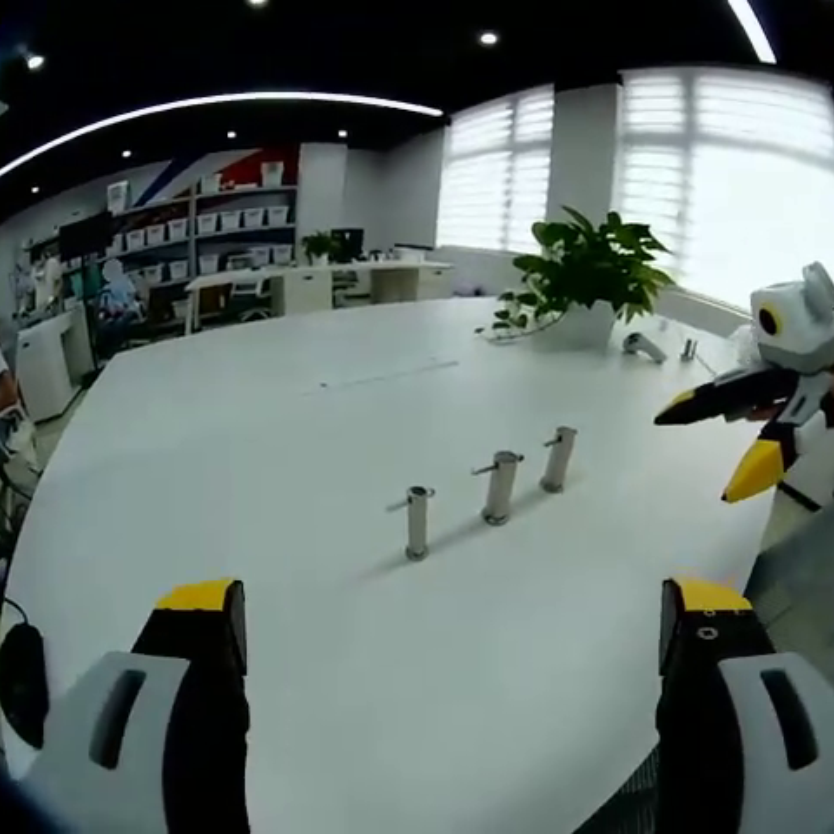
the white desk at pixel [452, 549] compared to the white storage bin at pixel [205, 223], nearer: the white desk
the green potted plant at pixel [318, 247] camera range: 116.8in
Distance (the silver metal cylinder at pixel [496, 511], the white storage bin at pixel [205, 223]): 203.0in
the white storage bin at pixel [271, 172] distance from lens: 143.9in
